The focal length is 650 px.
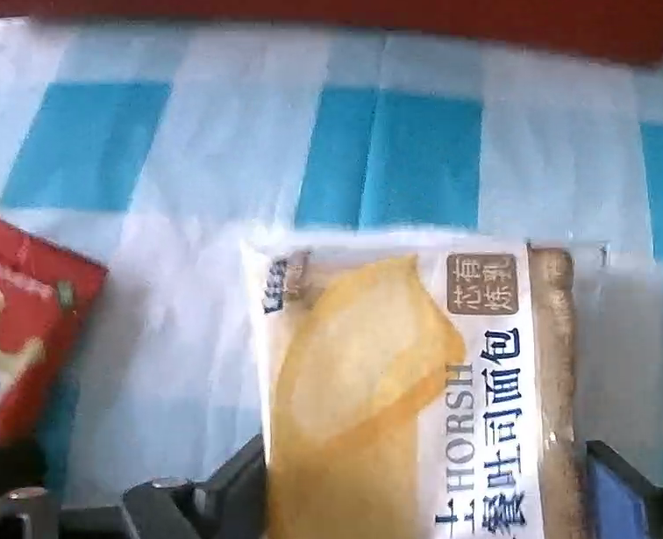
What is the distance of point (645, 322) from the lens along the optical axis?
6.81 inches

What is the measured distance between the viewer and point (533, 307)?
5.34 inches

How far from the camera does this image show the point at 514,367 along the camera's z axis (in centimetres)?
13.0

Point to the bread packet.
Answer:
(423, 419)

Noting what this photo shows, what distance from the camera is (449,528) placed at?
117mm

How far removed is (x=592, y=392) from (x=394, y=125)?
10.5cm

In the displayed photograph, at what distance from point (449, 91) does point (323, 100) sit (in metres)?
0.04

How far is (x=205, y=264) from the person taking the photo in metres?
0.19

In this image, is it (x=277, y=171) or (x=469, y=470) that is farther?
(x=277, y=171)

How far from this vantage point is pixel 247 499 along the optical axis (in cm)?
11.6

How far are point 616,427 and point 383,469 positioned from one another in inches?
2.98

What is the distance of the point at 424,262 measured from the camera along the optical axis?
0.476 feet

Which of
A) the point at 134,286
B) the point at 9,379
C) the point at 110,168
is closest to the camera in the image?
the point at 9,379

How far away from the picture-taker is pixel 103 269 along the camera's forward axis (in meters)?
0.19

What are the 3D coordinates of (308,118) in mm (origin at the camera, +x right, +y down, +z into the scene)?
(-8, -50, 214)

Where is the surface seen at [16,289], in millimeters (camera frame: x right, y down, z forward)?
(-96, 5, 183)

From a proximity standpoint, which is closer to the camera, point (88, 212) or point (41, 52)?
point (88, 212)

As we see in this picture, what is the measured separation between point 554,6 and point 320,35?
8.4cm
